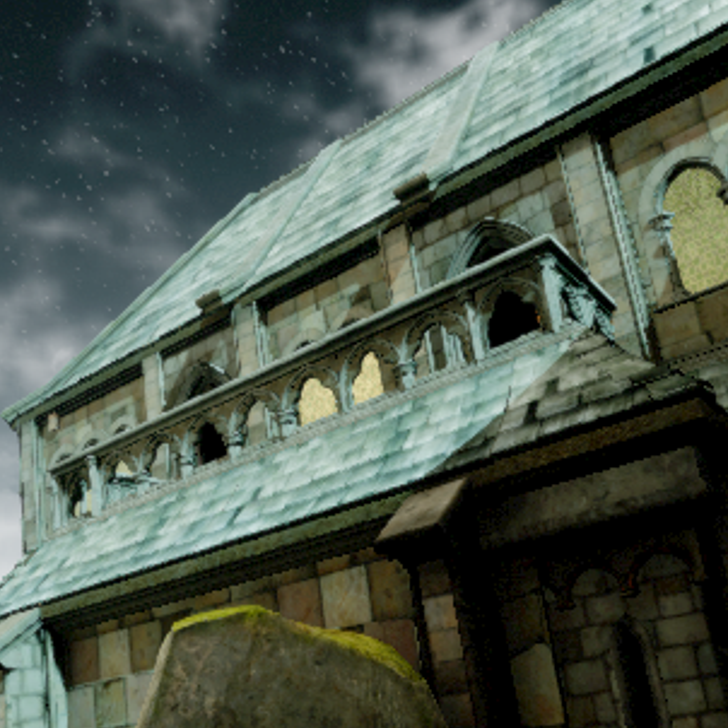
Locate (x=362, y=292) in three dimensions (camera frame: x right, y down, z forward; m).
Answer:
(0.01, -1.09, 13.38)

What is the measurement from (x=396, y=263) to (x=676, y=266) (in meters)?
4.43

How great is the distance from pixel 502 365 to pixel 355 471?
1.98m

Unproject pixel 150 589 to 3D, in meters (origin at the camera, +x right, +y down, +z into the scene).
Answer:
(-2.65, 2.83, 9.46)

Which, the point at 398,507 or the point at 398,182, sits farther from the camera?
the point at 398,182

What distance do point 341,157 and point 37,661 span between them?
43.2 feet

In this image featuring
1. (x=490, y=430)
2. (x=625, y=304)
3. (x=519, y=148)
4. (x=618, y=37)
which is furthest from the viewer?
(x=618, y=37)

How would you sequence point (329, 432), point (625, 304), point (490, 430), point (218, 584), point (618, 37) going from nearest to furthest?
point (490, 430) < point (218, 584) < point (329, 432) < point (625, 304) < point (618, 37)

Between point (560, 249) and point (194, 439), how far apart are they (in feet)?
19.3

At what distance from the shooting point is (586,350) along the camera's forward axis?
7610 millimetres

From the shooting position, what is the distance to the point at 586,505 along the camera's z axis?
657 centimetres

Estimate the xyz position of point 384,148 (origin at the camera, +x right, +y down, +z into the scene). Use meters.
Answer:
(0.49, -4.36, 17.35)

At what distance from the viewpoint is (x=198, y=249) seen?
21035 millimetres

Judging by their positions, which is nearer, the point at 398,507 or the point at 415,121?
the point at 398,507

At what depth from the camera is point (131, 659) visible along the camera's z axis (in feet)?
32.0

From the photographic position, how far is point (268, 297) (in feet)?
47.7

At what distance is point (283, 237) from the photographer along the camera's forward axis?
16.5m

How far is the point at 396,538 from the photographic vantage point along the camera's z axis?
6.60m

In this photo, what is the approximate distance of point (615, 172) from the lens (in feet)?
36.5

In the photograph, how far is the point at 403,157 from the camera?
15.6 metres

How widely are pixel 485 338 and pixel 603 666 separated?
13.1 ft

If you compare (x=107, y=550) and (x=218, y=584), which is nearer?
(x=218, y=584)

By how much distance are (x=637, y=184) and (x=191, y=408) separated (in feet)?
23.0
